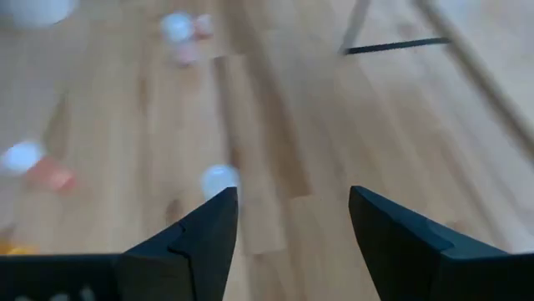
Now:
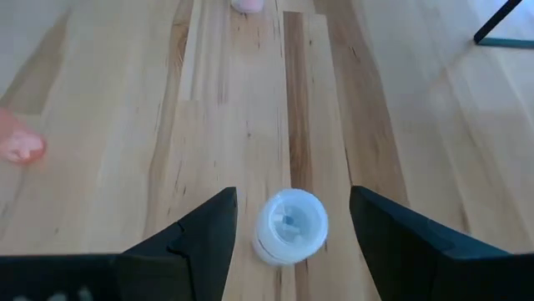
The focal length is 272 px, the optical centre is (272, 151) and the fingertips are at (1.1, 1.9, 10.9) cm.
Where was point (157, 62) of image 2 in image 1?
[132, 108]
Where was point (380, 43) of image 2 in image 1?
[281, 67]
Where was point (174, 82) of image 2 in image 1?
[145, 119]
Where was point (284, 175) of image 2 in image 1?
[226, 163]
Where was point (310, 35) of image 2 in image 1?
[232, 72]
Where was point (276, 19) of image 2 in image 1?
[208, 64]
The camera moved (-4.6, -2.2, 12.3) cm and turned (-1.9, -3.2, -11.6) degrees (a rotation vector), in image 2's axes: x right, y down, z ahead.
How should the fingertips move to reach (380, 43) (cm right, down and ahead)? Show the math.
Match in image 1: (281, 67)
Lens distortion: small
Corrected for the turn = (281, 67) rotated by (1.9, 3.2, 11.6) degrees = (314, 62)
Parallax in x = 314 - 380 = -66 px
Pixels from centre = 314 - 272 = 42 px
Depth = (focal length * move right - pixels from centre * move ahead) / parallax = (272 * (-4.6) - 42 * 12.3) / (-66) = (-1251.2 - 516.6) / (-66) = -1767.8 / (-66) = 26.8 cm
Right of the camera ≈ 10.8 cm
Down from the camera ≈ -10.8 cm
From the fingertips = (right, down, depth) - fingertips = (10.8, -10.8, 26.8) - (1.1, 1.9, 10.9) = (9.7, -12.7, 15.9) cm
Between the fingers? no
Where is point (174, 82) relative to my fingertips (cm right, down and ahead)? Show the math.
Match in image 1: (145, 119)
Lens distortion: small
Corrected for the turn = (145, 119) rotated by (1.9, 3.2, 11.6) degrees = (172, 88)
Parallax in y = 88 - 82 = 6 px, too small to triangulate
Estimated depth ≈ 22.0 cm
Right of the camera = (x - centre x) * depth / focal length = (174 - 272) * 22.0 / 272 = -7.9 cm
Down from the camera = (y - centre y) * depth / focal length = (82 - 151) * 22.0 / 272 = -5.6 cm
From the fingertips = (right, down, depth) - fingertips = (-7.9, -5.6, 22.0) - (1.1, 1.9, 10.9) = (-9.0, -7.5, 11.1) cm
Between the fingers? no
